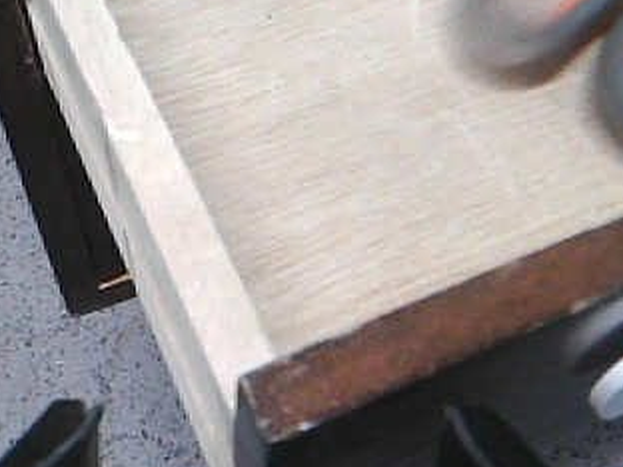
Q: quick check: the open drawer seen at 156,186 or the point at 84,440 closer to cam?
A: The point at 84,440
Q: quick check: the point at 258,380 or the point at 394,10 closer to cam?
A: The point at 258,380
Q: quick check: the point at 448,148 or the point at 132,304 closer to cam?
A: The point at 448,148
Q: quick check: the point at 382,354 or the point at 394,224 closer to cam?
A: The point at 382,354
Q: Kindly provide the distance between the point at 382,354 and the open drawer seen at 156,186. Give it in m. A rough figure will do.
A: Approx. 0.05 m
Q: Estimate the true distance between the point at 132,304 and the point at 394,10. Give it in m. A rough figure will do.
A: Approx. 0.15 m
